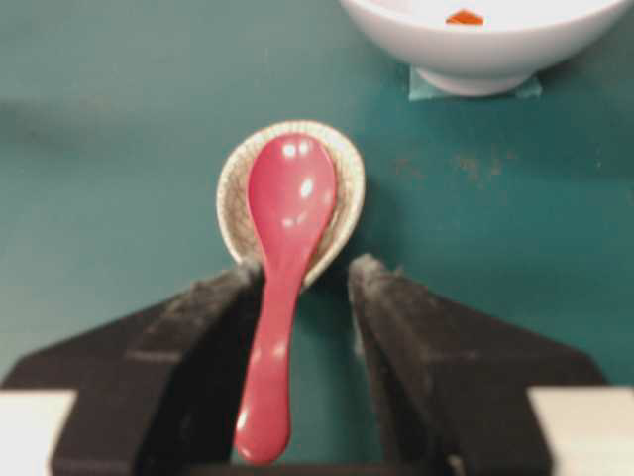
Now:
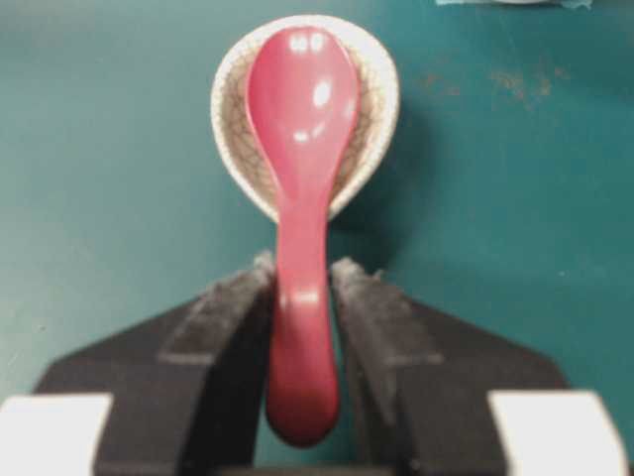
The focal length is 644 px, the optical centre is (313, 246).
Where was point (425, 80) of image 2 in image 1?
[396, 166]
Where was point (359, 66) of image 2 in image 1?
[335, 161]
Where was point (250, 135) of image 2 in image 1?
[248, 220]
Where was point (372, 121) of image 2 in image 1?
[345, 205]
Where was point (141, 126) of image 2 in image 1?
[165, 213]
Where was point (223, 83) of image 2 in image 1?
[226, 180]
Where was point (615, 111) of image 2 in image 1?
[554, 186]
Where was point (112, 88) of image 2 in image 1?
[143, 183]
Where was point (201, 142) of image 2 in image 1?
[213, 225]
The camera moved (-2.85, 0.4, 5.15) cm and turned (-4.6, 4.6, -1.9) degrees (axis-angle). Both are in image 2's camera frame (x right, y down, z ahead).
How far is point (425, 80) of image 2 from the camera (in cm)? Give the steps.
Match in image 1: (396, 166)
Lens distortion: small
With the camera's turn undone = (396, 166) rotated by (4.6, -4.6, 1.9) degrees = (348, 116)
Shift in x = 348 − 425 = -77 px
Pixels from centre = 348 − 313 = 35 px
Depth = (focal length × move right − pixels from centre × move ahead) / shift = (644 × (-2.85) − 35 × 5.15) / (-77) = (-1835.4 − 180.25) / (-77) = -2015.65 / (-77) = 26.2 cm
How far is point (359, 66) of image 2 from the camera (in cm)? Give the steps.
Match in image 1: (335, 161)
Lens distortion: small
With the camera's turn undone = (335, 161) rotated by (4.6, -4.6, 1.9) degrees = (287, 108)
Shift in x = 287 − 359 = -72 px
Pixels from centre = 287 − 313 = -26 px
Depth = (focal length × move right − pixels from centre × move ahead) / shift = (644 × (-2.85) − (-26) × 5.15) / (-72) = (-1835.4 − (-133.9)) / (-72) = -1701.5 / (-72) = 23.6 cm
